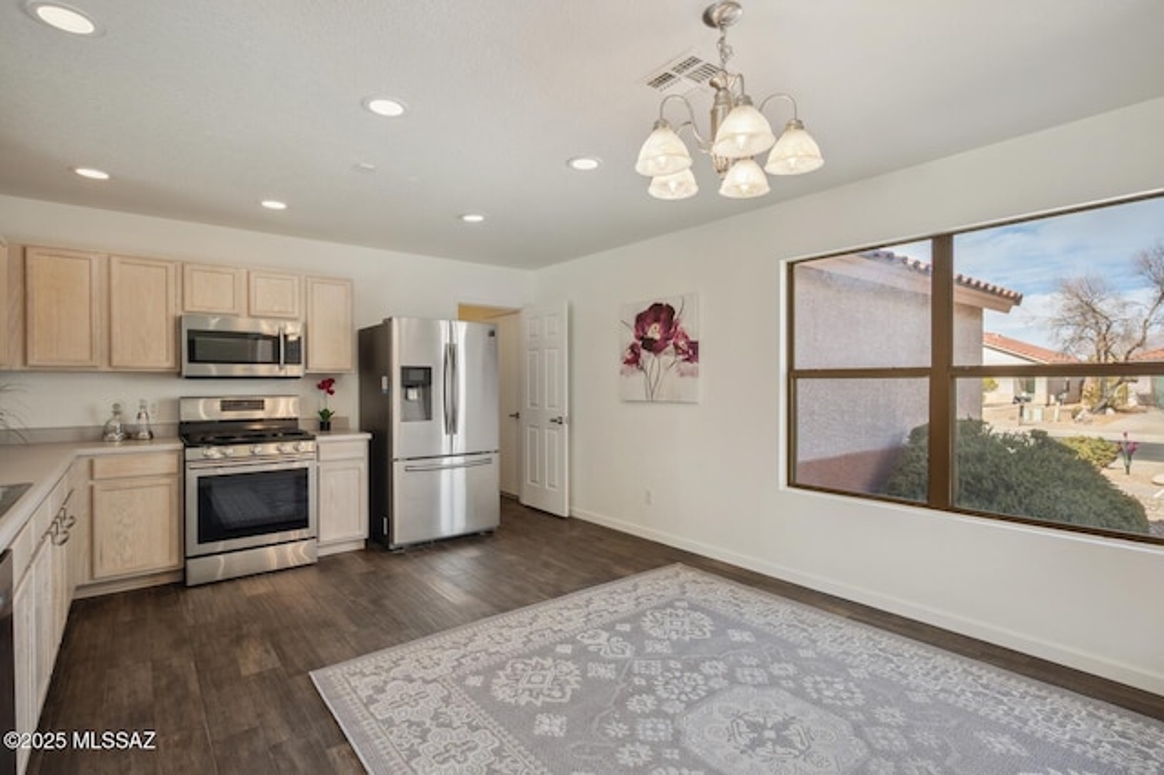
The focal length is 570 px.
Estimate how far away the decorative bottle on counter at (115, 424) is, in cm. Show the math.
Opposite edges: (115, 402), (115, 442)
True size ~ 26.4 cm
Size in pixels = 442 - 402 = 40 px
Distance = focal length * true size / size in pixels = 570 * 26.4 / 40 = 376.2 cm
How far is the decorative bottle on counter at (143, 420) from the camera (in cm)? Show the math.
Opposite edges: (142, 399), (143, 440)
True size ~ 28.8 cm
Size in pixels = sqrt((143 - 142)**2 + (440 - 399)**2) = 41 px
Distance = focal length * true size / size in pixels = 570 * 28.8 / 41 = 400.4 cm
